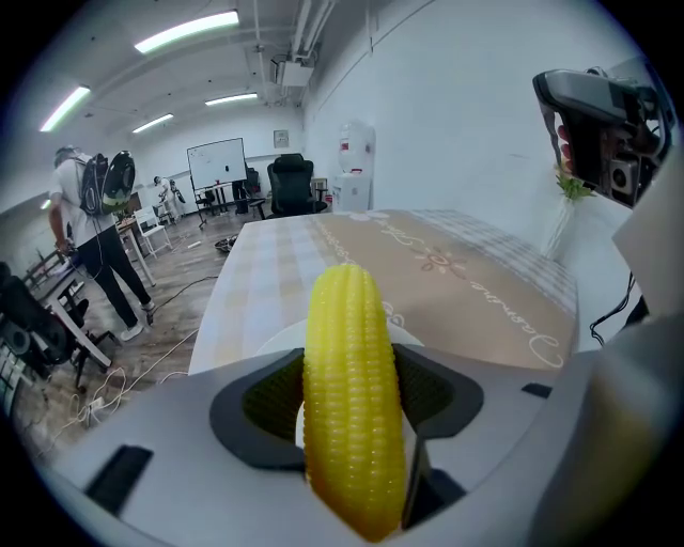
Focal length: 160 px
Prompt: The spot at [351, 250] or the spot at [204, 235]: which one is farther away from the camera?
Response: the spot at [204, 235]

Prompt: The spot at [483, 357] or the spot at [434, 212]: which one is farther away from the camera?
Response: the spot at [434, 212]

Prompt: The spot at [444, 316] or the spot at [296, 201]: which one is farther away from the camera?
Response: the spot at [296, 201]

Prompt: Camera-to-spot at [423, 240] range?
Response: 34.3cm

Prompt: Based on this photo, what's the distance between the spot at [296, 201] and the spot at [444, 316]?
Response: 185.2cm

